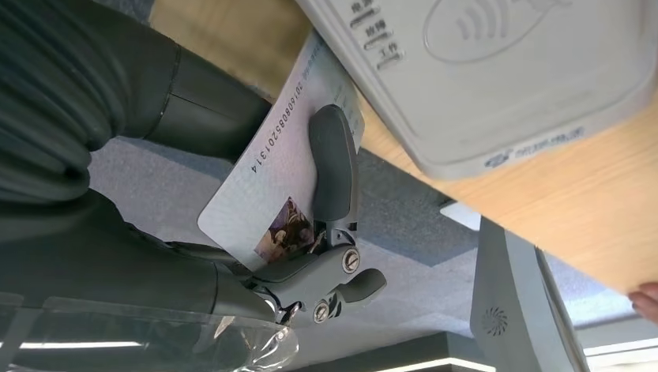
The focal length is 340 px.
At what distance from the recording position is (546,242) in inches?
9.57

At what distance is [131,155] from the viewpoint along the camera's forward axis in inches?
50.29

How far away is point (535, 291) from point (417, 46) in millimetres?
1346

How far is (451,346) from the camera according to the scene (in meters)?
3.04

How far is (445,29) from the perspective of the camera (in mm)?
97

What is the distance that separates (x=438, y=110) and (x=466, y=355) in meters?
3.57

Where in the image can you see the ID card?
[288, 171]

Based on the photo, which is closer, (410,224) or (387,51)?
(387,51)

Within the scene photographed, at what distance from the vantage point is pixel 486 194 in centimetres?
20.2

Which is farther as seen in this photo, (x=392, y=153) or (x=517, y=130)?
(x=392, y=153)

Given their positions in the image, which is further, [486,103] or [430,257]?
[430,257]

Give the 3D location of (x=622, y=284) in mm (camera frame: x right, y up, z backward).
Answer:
(260, -88, -299)

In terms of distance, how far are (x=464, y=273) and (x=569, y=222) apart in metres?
2.04

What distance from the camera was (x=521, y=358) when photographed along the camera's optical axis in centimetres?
102.5

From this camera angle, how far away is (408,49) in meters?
0.10

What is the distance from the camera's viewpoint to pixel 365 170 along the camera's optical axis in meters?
1.33

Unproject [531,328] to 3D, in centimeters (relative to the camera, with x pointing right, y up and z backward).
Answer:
(63.2, -44.7, -105.1)

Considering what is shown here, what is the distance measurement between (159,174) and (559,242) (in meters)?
1.39
